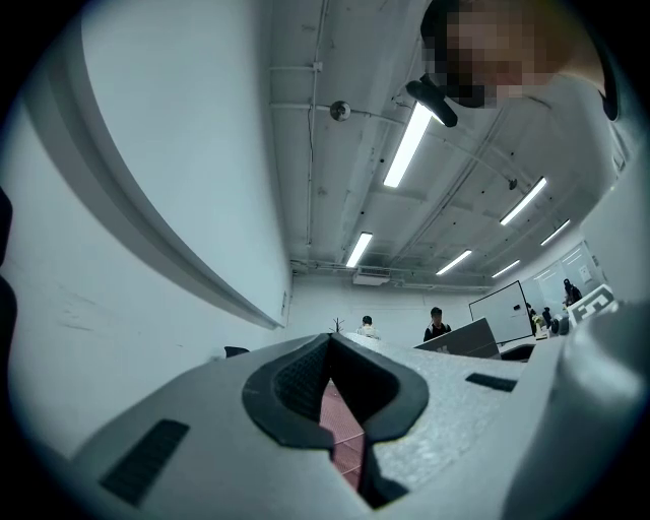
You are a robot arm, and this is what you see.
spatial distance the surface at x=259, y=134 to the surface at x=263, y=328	279cm
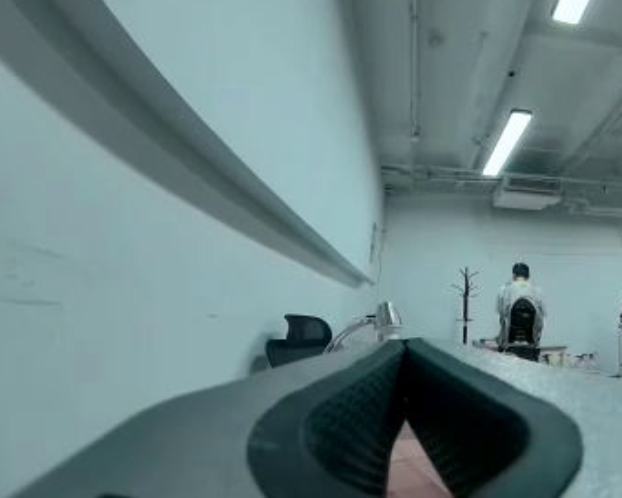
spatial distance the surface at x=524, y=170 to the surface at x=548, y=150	72cm
